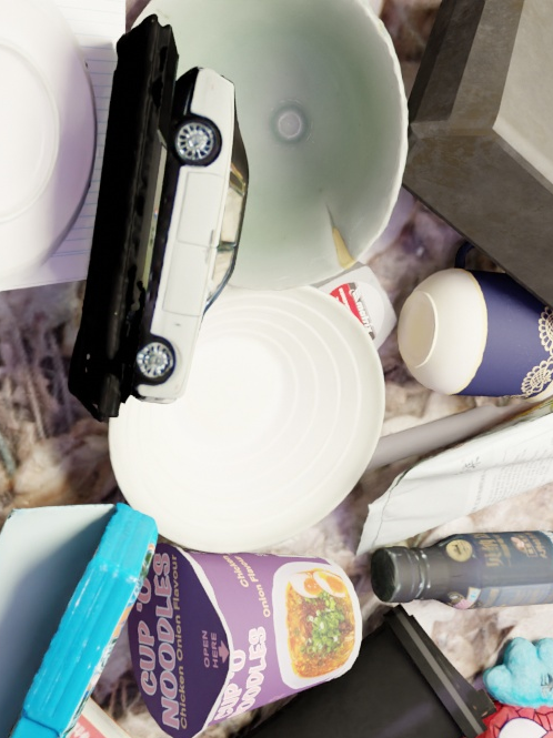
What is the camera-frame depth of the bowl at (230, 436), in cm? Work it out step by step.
Edges: (109, 421), (383, 419)
Actual span across the view ≈ 17.0 cm
Apparent span = √((383 − 109)² + (421 − 419)²) = 274 px
Focal length ≈ 1020 px
Distance = focal length × actual span ÷ apparent span = 1020 × 17.0 ÷ 274 = 63.3 cm
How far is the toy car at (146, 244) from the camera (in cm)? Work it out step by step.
Edges: (162, 23), (103, 422)
Actual span across the view ≈ 20.7 cm
Apparent span = √((162 − 103)² + (422 − 23)²) = 403 px
Distance = focal length × actual span ÷ apparent span = 1020 × 20.7 ÷ 403 = 52.4 cm
